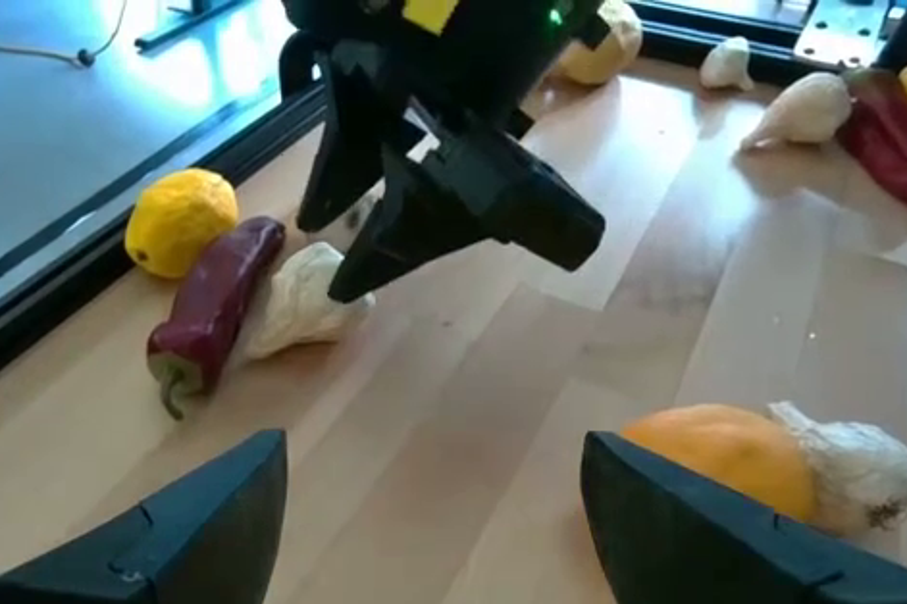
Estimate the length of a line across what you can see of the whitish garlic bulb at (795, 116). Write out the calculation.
Physical size: about 3.7 cm
Endpoints: (793, 85), (797, 140)
Apparent size = sqrt((797 - 793)^2 + (140 - 85)^2) = 55 px
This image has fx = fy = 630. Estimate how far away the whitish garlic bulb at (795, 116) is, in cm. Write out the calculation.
Depth = focal length * physical size / apparent size = 630 * 3.7 / 55 = 42.4 cm
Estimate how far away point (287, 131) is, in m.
0.44
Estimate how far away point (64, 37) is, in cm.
264.5
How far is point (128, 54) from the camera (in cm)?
252.8
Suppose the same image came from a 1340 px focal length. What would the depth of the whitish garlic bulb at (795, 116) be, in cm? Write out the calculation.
Depth = focal length * physical size / apparent size = 1340 * 3.7 / 55 = 90.1 cm
